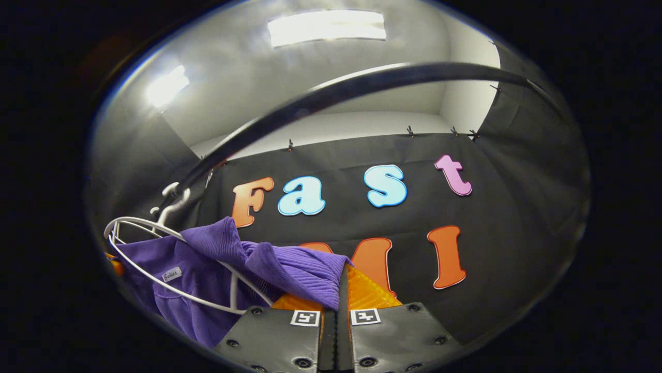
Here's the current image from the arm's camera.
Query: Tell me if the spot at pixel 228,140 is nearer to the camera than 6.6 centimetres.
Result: No
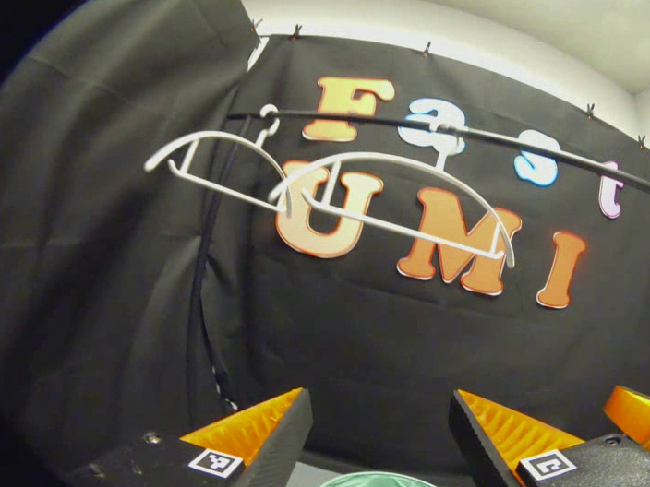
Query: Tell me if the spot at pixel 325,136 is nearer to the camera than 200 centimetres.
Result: Yes
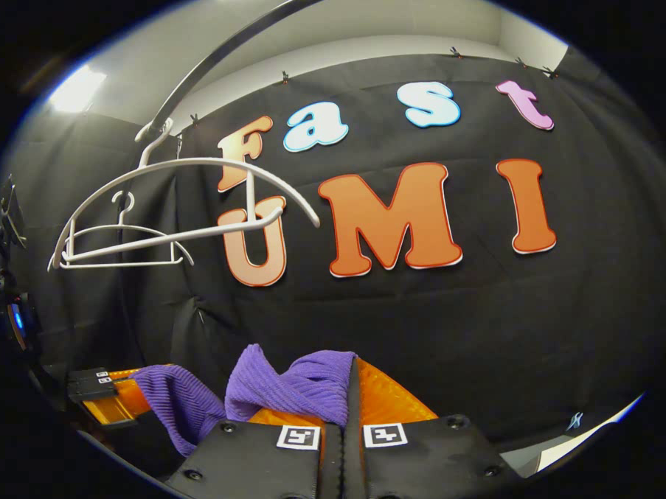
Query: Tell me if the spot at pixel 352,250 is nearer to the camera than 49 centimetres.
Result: No
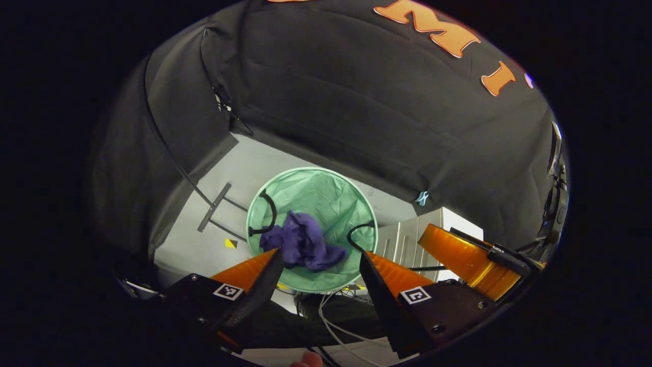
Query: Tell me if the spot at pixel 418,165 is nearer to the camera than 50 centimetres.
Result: No
